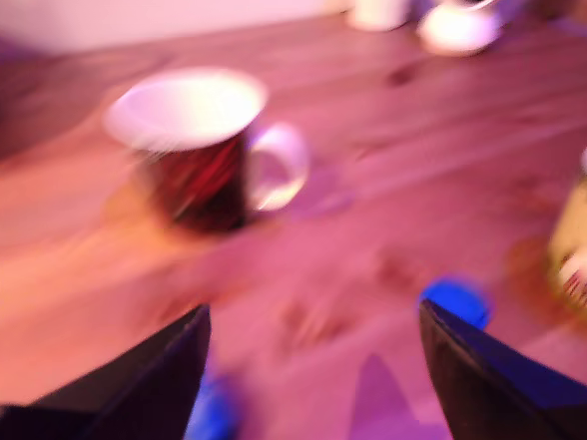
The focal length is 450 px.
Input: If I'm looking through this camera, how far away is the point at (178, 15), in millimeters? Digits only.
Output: 522
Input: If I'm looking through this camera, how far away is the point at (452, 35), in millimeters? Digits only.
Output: 498
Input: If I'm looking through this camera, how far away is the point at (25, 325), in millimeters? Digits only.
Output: 229
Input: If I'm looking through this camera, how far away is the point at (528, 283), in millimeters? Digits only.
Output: 258
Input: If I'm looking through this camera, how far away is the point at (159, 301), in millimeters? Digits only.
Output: 242
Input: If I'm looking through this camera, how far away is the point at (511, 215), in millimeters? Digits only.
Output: 302
